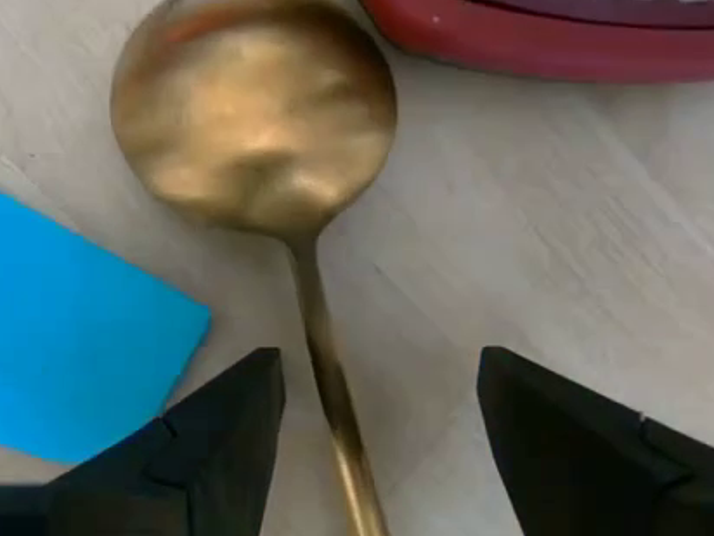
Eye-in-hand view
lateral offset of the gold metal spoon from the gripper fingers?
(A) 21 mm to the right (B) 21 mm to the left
(B)
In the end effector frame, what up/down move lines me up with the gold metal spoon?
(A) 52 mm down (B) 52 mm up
(B)
